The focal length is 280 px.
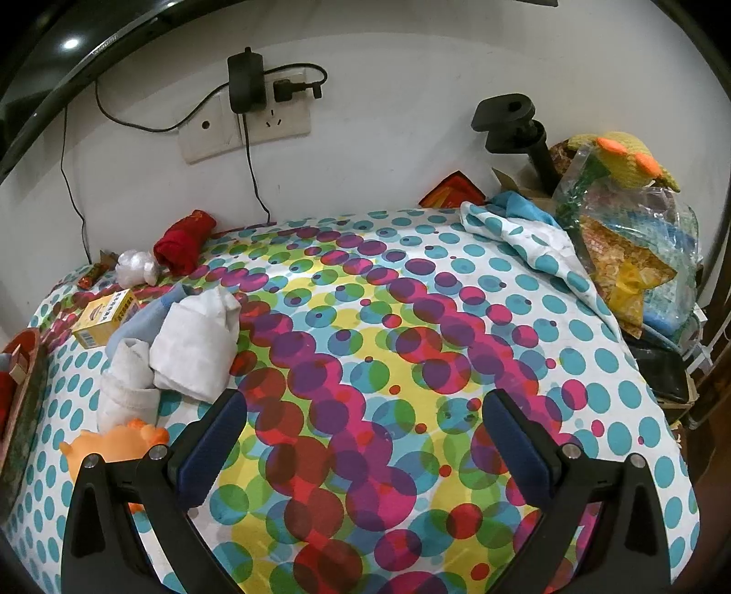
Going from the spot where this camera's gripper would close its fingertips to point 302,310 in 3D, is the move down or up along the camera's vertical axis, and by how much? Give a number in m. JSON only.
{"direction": "up", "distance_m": 0.036}

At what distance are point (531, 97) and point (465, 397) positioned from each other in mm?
393

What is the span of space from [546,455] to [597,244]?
0.236 metres

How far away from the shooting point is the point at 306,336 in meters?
0.200

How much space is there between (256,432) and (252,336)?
0.267ft

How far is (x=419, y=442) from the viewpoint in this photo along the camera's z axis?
0.135 metres

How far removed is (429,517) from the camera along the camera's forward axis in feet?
0.341

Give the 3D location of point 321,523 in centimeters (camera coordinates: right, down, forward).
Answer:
(-2.0, 10.2, 10.5)

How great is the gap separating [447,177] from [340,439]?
32.9 cm

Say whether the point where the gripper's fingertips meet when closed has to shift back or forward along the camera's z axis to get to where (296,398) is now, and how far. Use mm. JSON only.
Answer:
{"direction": "forward", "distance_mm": 33}

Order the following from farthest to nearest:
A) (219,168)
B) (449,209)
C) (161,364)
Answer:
(449,209) > (219,168) > (161,364)

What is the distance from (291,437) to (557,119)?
49.2 cm

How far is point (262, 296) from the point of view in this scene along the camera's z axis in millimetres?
240

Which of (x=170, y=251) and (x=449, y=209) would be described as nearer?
(x=170, y=251)

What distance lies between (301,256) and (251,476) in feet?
0.714

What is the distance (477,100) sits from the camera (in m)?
0.261

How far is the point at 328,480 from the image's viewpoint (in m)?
0.123

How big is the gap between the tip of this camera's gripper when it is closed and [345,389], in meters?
0.039

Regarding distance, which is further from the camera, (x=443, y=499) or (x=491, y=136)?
(x=491, y=136)

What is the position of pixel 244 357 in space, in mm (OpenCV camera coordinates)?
(-87, 34, 189)

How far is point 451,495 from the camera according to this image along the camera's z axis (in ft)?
0.362

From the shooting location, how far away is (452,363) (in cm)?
17.1

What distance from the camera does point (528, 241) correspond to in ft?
0.771

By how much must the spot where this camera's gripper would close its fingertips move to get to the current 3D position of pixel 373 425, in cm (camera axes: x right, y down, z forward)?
(0.4, 2.7, 1.7)

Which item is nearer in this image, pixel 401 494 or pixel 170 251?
pixel 401 494

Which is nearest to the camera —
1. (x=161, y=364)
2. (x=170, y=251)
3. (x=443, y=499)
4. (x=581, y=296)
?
(x=443, y=499)

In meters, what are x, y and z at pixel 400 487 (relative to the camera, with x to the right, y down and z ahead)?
(0.018, 0.087, 0.117)
